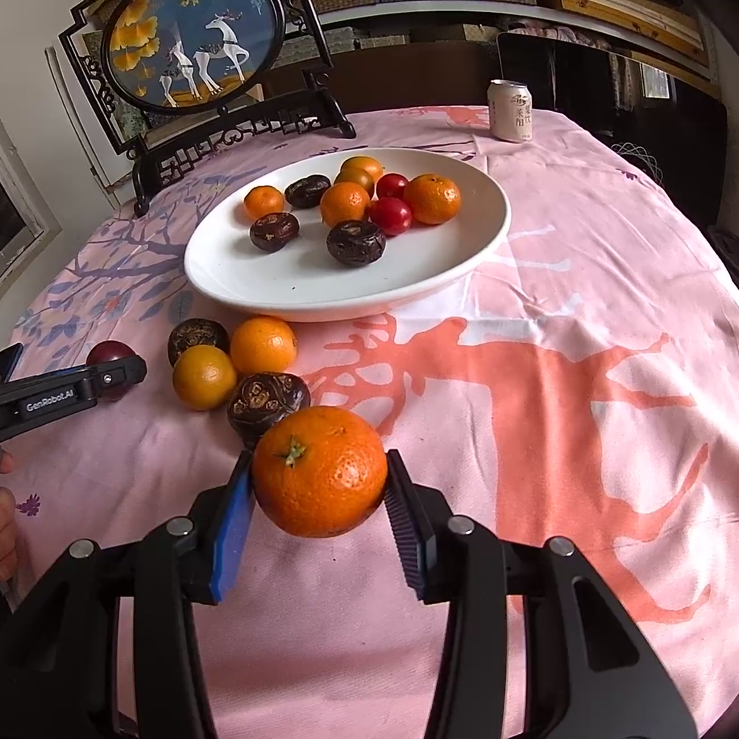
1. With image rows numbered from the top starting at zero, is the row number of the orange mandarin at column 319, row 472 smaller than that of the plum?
no
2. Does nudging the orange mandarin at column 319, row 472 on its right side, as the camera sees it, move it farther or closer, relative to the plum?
closer
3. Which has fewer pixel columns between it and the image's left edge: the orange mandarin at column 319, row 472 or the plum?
the plum
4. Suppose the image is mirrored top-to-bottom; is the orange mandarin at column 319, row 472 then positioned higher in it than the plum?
yes
